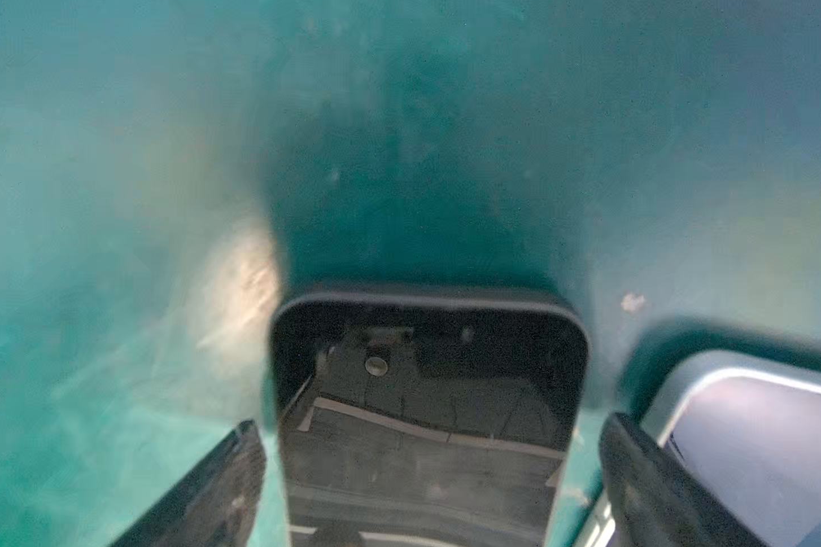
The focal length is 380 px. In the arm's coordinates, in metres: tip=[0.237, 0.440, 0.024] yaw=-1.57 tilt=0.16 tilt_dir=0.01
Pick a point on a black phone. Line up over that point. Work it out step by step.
Black phone: at (425, 467)
Spot straight below the gripper: (420, 439)
Gap right in the image ≈ 0.001 m
Gap up in the image ≈ -0.008 m
Image right, in the arm's axes = (cos(yaw), sin(yaw)) = (cos(-1.57), sin(-1.57)) = (0.001, -1.000)
Image up, in the arm's axes = (-sin(yaw), cos(yaw)) = (1.000, 0.001)
Move = gap right × image right + gap up × image up = 0.001 × (0.001, -1.000) + (-0.008) × (1.000, 0.001) = (-0.008, -0.001) m
New position = tip + move = (0.237, 0.440) + (-0.008, -0.001) = (0.229, 0.439) m
Length of the move = √((-0.008)² + (-0.001)²) = 0.008 m
Lined up before the move (within 0.02 m)? 0.008 < 0.02, so yes
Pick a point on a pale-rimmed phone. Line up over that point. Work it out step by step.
Pale-rimmed phone: at (795, 467)
Spot straight below the gripper: (420, 439)
Gap right in the image ≈ 0.106 m
Gap up in the image ≈ -0.018 m
Image right, in the arm's axes = (cos(yaw), sin(yaw)) = (cos(-1.57), sin(-1.57)) = (0.001, -1.000)
Image up, in the arm's axes = (-sin(yaw), cos(yaw)) = (1.000, 0.001)
Move = gap right × image right + gap up × image up = 0.106 × (0.001, -1.000) + (-0.018) × (1.000, 0.001) = (-0.018, -0.106) m
New position = tip + move = (0.237, 0.440) + (-0.018, -0.106) = (0.219, 0.334) m
Length of the move = √((-0.018)² + (-0.106)²) = 0.108 m
Lined up before the move (within 0.02 m)? 0.108 ≥ 0.02, so no
